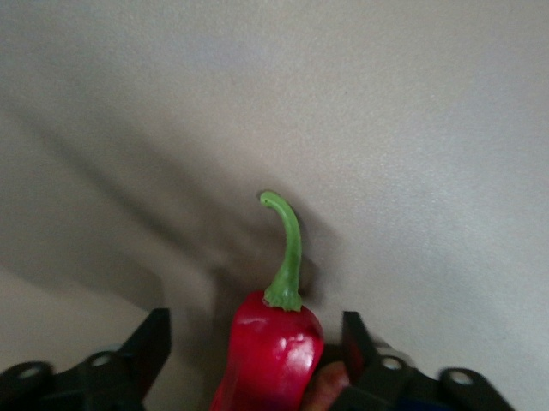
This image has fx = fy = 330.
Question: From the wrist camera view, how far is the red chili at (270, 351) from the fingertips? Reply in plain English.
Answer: approx 1.2 in

